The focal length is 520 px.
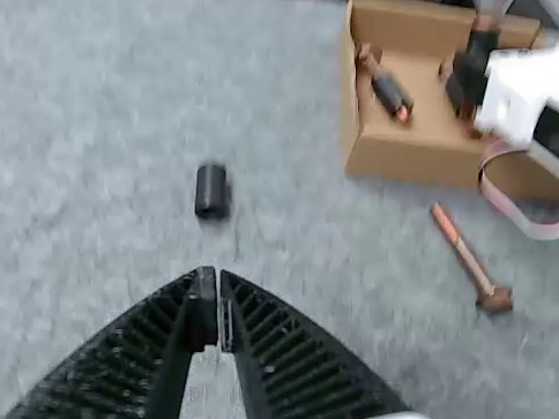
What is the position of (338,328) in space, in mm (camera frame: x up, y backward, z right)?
(-62, -279, 31)

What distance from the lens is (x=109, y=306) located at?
0.276 metres

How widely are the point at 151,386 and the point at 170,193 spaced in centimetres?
24.4

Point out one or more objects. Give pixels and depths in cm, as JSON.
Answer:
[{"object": "sleeve", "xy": [210, 189], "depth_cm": 30.3}]

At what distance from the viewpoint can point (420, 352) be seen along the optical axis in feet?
0.903

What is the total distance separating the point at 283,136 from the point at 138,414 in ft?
0.966

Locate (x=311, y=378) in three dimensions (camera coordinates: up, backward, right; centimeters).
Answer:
(-3.0, -9.7, 0.6)

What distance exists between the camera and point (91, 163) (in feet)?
1.105

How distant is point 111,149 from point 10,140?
0.069 meters

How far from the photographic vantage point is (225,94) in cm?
39.1

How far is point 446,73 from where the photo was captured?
40.3cm

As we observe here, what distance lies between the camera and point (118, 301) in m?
0.279

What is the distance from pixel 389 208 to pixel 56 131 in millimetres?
230

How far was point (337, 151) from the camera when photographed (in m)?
0.360

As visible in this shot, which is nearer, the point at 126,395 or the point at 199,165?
the point at 126,395

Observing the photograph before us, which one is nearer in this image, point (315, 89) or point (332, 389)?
point (332, 389)

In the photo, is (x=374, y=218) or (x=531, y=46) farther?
(x=531, y=46)

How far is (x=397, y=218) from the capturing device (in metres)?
0.328
